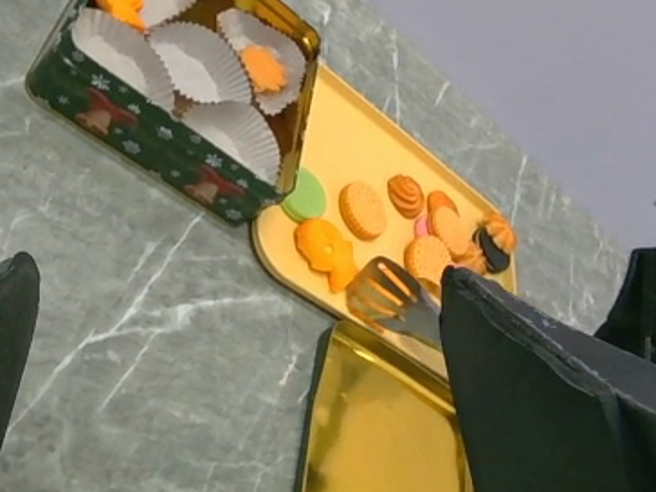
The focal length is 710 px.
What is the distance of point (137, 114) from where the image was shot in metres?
0.40

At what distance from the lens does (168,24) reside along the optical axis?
46.6cm

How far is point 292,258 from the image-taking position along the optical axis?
50.2cm

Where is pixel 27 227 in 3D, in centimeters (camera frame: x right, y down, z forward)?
(-16.0, -0.9, 36.5)

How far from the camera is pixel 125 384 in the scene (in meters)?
0.38

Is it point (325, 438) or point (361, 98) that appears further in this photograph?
point (361, 98)

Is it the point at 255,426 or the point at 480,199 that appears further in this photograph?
the point at 480,199

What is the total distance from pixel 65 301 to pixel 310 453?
181 mm

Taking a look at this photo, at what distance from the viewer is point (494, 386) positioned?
0.12 metres

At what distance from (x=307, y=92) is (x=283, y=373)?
0.672ft

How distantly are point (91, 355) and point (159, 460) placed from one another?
0.218 ft

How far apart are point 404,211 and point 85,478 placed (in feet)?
1.20

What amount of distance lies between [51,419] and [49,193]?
0.403ft

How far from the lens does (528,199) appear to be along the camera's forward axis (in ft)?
2.75

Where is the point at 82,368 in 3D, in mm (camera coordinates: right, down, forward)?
(-128, 64, 361)

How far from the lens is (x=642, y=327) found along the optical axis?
381mm

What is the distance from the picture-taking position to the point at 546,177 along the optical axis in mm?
900

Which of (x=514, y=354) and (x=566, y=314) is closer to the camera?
(x=514, y=354)

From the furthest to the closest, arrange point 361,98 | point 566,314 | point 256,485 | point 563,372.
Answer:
1. point 566,314
2. point 361,98
3. point 256,485
4. point 563,372

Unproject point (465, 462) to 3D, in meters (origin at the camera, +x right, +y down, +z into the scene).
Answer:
(0.104, 0.165, 0.564)

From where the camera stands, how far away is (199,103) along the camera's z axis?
1.472 ft

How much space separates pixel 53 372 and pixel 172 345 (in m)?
0.07

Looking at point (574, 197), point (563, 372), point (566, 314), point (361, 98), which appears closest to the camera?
point (563, 372)
